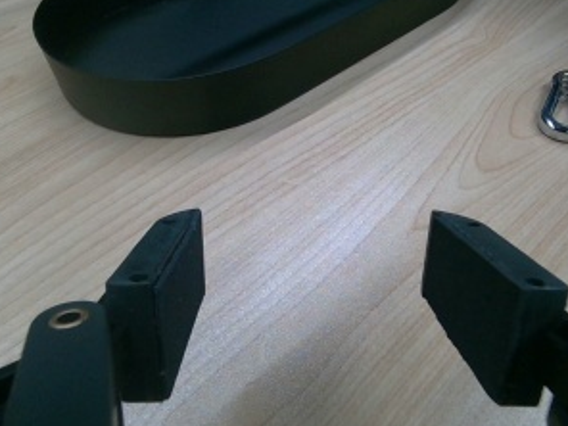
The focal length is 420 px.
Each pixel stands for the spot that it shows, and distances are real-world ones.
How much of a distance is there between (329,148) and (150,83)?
82 mm

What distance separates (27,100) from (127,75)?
0.053 m

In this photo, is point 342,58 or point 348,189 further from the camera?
point 342,58

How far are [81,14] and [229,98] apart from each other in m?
0.129

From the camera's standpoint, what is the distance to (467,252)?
0.272ft

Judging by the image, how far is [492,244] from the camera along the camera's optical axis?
0.082 m

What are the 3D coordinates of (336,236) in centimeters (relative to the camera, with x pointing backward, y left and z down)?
(-15.9, -2.0, 0.9)

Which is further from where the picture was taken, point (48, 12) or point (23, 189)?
point (48, 12)

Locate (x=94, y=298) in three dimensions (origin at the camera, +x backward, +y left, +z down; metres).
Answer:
(-0.144, 0.066, 0.030)

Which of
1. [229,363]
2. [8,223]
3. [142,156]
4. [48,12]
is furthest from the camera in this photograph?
[48,12]

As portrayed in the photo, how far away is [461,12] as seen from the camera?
0.268 meters

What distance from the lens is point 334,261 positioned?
152mm

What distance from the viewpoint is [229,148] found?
0.626 feet

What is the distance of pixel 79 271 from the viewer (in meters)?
0.151

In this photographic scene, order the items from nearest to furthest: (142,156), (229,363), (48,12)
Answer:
(229,363), (142,156), (48,12)

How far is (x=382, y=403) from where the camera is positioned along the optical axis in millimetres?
121

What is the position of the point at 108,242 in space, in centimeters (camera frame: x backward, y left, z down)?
(-15.9, 6.8, 1.2)

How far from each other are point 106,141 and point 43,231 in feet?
0.178

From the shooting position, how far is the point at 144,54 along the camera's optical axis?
23.9 centimetres

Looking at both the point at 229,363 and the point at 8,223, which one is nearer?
the point at 229,363

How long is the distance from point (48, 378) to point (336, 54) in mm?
202

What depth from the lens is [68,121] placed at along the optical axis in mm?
205

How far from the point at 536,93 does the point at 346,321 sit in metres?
0.163
